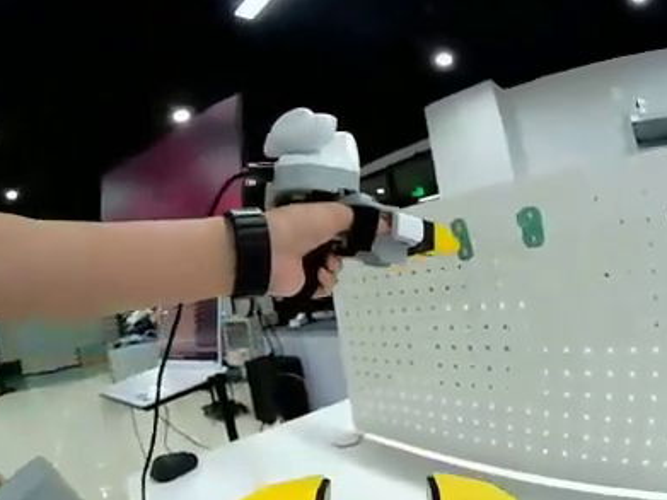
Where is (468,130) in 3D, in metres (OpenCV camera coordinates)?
(1.072, -1.026, 2.735)

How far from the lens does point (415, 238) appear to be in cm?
29.0

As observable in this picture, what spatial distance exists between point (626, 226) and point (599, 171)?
6.1 centimetres

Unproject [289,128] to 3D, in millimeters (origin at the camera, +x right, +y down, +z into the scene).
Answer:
(-36, -96, 273)

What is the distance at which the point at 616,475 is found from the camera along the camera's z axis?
0.798ft

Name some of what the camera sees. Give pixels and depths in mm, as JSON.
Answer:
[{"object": "mounted hook", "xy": [527, 226], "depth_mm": 351}]

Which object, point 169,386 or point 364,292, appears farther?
point 169,386

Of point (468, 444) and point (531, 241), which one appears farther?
point (468, 444)

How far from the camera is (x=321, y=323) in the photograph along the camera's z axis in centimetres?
294.1

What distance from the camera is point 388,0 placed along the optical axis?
6.860 ft

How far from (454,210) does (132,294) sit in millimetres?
365

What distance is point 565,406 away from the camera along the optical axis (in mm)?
307

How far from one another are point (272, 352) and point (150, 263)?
294.0 cm

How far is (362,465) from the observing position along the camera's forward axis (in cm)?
48.0

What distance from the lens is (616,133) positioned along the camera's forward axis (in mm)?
1985

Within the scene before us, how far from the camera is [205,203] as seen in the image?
31.70 inches

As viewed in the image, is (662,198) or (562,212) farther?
(562,212)

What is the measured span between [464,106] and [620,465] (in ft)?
9.87
